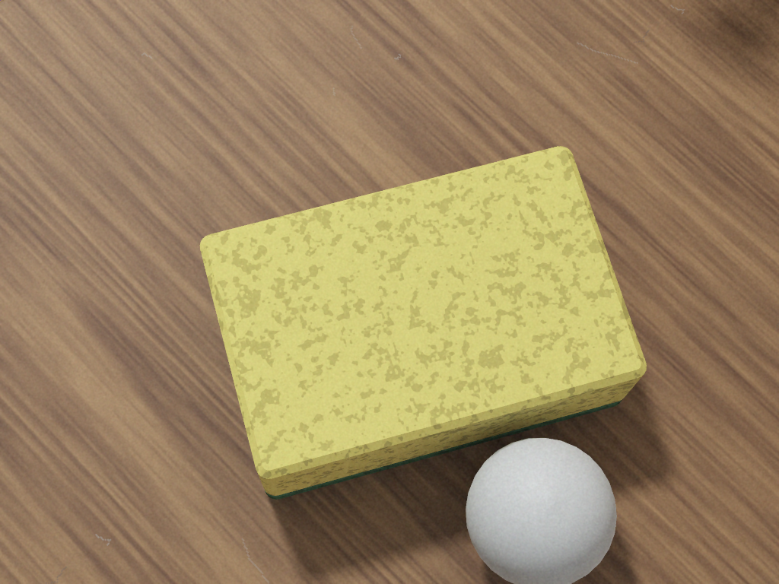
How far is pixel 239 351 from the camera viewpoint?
36.9 centimetres

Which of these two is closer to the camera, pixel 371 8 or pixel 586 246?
pixel 586 246

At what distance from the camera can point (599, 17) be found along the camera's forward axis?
44.9cm

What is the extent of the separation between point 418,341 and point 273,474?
5.5cm

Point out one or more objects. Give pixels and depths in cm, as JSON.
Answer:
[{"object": "sponge", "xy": [420, 320], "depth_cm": 37.3}]

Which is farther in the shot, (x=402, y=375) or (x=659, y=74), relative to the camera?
(x=659, y=74)

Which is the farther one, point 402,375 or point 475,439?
point 475,439

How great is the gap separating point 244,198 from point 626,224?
12.4cm

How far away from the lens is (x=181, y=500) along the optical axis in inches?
15.54

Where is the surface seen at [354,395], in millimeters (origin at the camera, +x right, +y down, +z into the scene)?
(-10, 29, 366)

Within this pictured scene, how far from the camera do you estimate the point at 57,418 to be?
1.317 feet

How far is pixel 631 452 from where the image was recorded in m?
0.40

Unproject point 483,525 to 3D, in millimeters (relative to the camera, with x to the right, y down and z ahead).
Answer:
(26, 64, 362)

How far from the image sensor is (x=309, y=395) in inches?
14.39

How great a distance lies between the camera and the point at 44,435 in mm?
400

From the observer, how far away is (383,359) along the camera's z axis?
1.211 ft

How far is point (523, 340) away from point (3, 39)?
0.21 meters

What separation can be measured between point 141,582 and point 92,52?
177 mm
